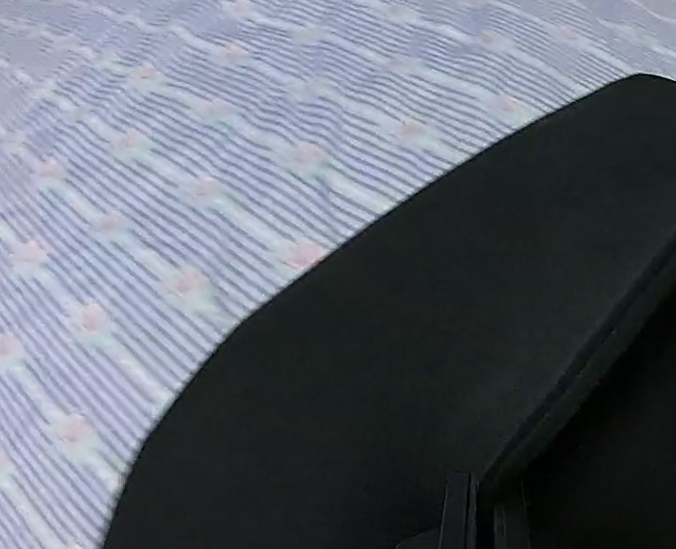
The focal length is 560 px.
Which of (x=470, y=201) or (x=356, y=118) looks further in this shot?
(x=356, y=118)

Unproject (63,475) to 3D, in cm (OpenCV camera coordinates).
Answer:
(-14.2, 9.0, 24.1)

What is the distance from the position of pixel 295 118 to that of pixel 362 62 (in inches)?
2.46

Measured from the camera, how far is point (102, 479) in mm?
236

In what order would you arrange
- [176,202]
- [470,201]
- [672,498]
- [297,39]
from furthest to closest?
[297,39]
[176,202]
[470,201]
[672,498]

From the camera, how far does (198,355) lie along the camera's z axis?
25.9 cm

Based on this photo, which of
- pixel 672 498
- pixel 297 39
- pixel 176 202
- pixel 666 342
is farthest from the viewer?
pixel 297 39

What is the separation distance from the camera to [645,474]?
175mm

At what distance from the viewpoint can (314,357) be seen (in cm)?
23.1

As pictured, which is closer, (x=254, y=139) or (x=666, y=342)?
(x=666, y=342)

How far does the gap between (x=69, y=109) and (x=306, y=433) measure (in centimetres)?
33.3

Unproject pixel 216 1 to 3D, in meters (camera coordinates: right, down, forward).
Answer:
(-0.115, -0.230, 0.432)

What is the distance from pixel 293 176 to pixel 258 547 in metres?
0.191

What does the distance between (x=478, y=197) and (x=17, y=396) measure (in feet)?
0.873

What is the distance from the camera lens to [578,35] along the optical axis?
340 mm

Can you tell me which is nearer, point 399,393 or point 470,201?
point 399,393

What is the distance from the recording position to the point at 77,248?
31.1cm

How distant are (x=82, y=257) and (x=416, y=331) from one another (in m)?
0.207

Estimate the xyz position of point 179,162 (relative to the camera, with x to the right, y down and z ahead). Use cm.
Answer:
(-9.9, -6.8, 32.9)

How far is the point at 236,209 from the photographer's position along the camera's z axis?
29.9cm

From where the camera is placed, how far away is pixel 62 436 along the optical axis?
0.826 feet

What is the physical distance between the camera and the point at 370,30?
36.7 centimetres

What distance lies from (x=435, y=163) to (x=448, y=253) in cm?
7.2
